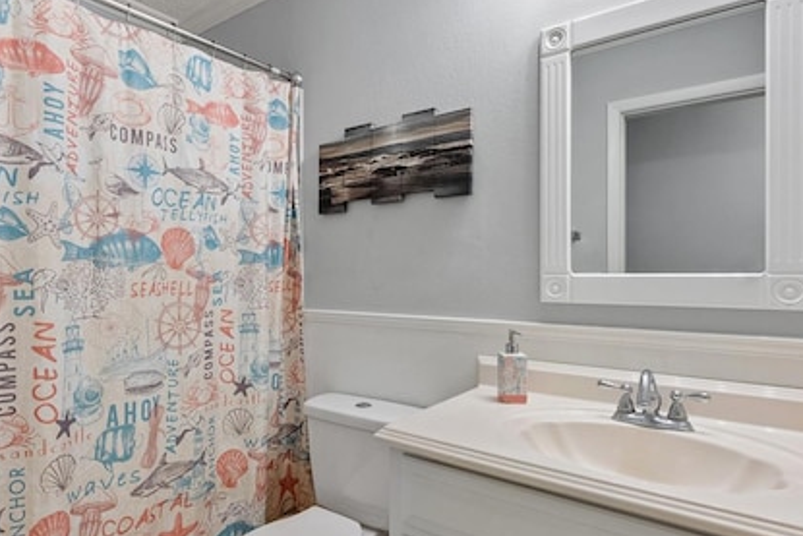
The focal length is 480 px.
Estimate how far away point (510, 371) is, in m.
1.19
